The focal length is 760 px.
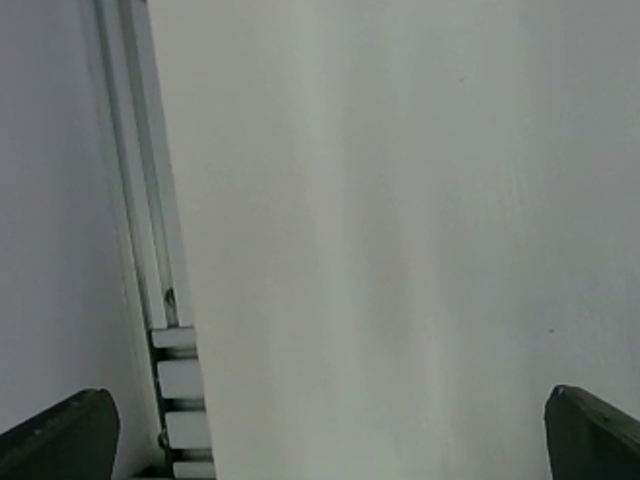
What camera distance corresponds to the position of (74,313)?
1.435 ft

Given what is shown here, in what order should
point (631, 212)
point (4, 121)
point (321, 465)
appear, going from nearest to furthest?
point (631, 212) → point (321, 465) → point (4, 121)

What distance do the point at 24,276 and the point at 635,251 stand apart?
0.30m

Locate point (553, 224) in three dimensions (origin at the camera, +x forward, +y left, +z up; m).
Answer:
(0.319, -0.098, 0.006)

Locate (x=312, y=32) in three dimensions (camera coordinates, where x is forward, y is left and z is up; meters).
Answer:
(0.360, 0.003, 0.095)

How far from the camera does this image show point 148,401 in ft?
1.46

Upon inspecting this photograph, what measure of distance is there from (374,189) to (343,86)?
4.9 centimetres

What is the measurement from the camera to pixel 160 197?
0.42 m

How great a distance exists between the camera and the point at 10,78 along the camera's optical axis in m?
0.42

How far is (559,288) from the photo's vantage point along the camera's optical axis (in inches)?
12.58

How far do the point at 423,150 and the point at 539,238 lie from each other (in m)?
0.06

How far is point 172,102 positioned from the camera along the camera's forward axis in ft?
1.30

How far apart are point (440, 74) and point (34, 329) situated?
9.88 inches

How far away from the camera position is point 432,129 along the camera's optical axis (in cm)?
33.9

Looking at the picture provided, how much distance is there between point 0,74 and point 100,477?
0.33 metres

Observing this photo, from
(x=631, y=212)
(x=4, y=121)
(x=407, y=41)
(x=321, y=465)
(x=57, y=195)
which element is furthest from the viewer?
(x=57, y=195)

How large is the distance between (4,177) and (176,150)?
0.10m

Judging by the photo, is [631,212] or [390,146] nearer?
[631,212]

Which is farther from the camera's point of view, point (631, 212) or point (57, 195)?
point (57, 195)

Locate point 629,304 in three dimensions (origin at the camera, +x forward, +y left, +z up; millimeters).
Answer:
(308, -127, -26)

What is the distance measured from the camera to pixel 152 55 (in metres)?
0.41

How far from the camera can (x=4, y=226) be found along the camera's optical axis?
0.40 m

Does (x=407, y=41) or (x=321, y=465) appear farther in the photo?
(x=321, y=465)
